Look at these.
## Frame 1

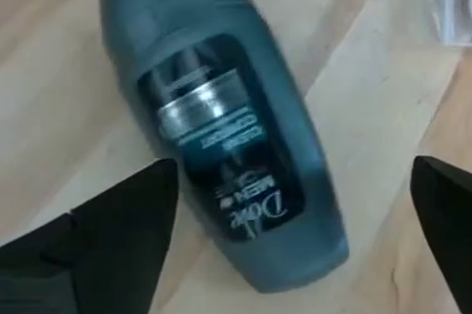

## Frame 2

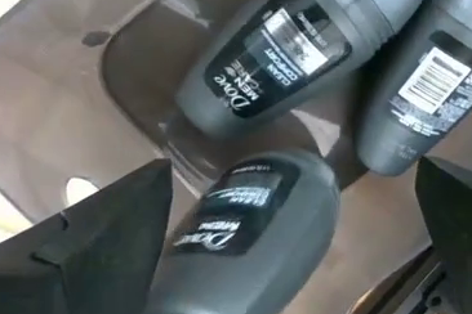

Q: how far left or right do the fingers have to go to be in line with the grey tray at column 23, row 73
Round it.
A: 4 inches left
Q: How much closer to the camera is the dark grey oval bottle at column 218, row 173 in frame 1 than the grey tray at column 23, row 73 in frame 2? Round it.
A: 3 inches
